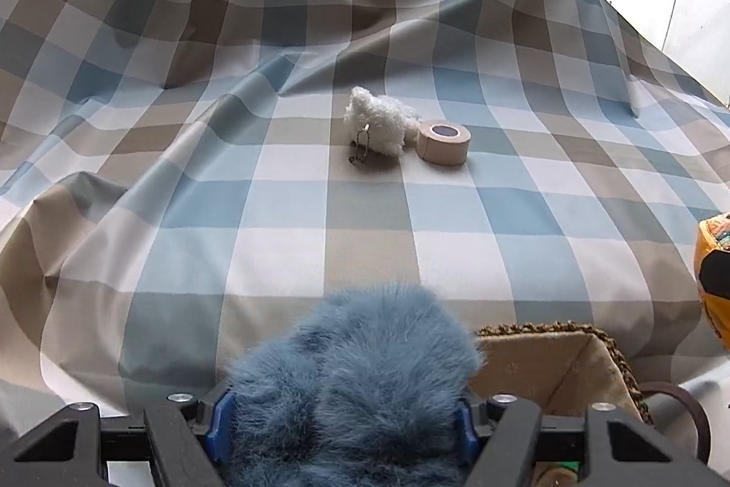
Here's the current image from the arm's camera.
If objects were handed over in order from the top of the image to the bottom, which of the blue fluffy scrunchie or the white fluffy plush would be handed over last? Answer: the blue fluffy scrunchie
If paint floods the photo upward from the bottom, does the white fluffy plush stay clear of it longer than the blue fluffy scrunchie? Answer: yes
